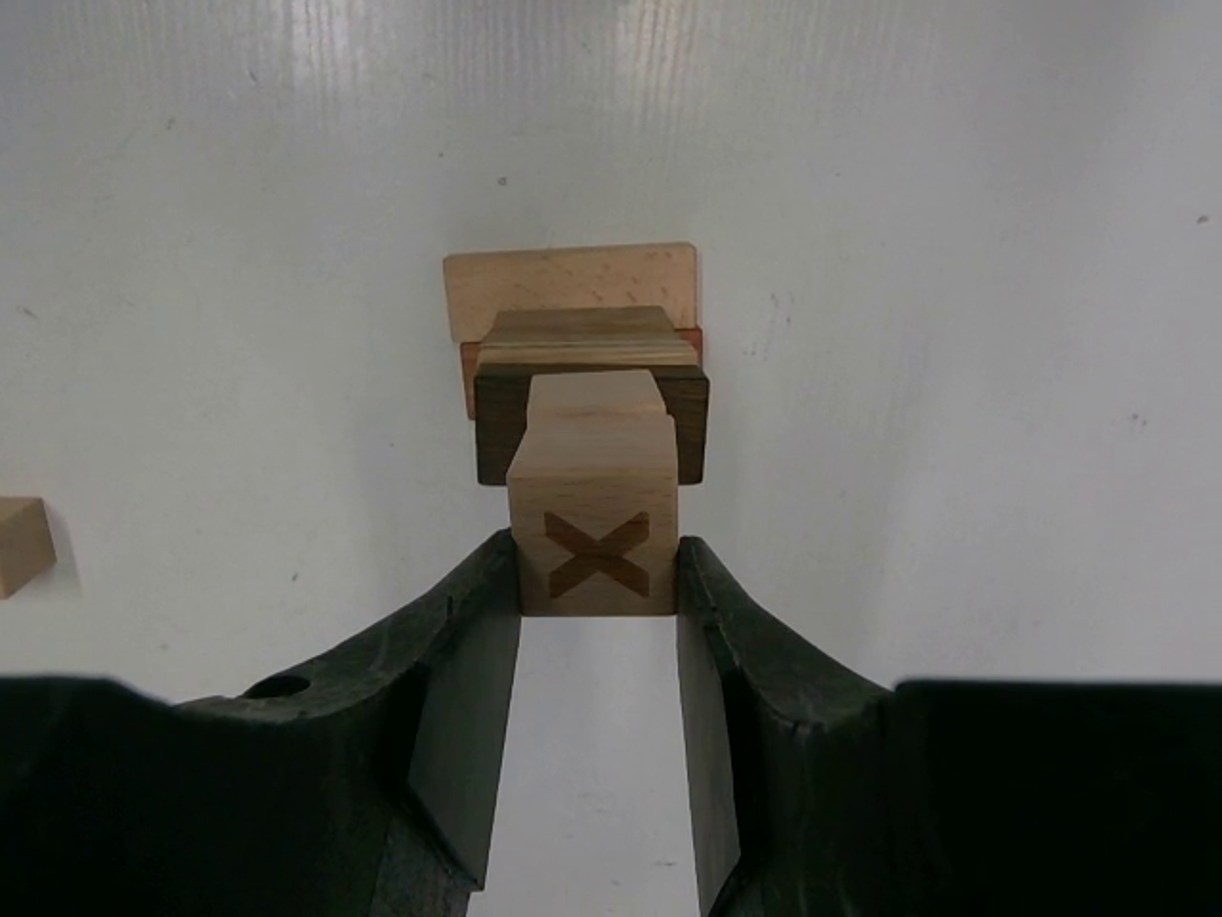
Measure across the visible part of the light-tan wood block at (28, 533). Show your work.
True size ~ 3.3 cm
Opposite edges: (28, 497), (28, 581)
Apparent size = 581 - 497 = 84 px
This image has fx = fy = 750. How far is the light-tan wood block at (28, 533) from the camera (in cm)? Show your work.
Depth = focal length * true size / apparent size = 750 * 3.3 / 84 = 29.5 cm
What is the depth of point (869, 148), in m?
0.272
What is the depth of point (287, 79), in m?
0.250
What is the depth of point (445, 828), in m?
0.086
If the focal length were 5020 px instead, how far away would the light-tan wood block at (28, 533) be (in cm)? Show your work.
Depth = focal length * true size / apparent size = 5020 * 3.3 / 84 = 197.2 cm
